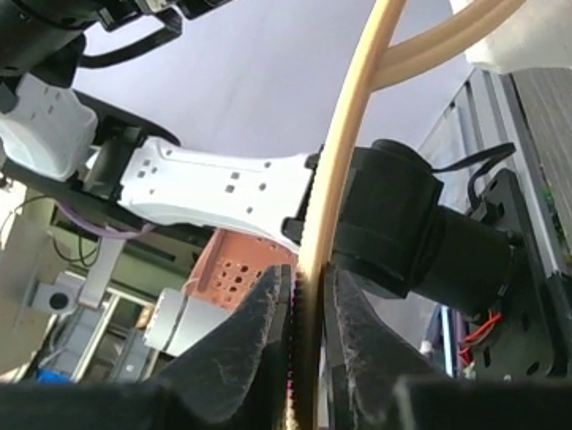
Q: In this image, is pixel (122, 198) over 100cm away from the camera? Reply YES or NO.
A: NO
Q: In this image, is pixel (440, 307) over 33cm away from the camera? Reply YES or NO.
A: YES
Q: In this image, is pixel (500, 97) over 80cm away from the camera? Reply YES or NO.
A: NO
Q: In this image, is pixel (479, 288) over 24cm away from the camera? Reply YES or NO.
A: YES
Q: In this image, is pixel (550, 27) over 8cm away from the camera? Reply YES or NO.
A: YES
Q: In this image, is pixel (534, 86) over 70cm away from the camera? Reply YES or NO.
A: NO
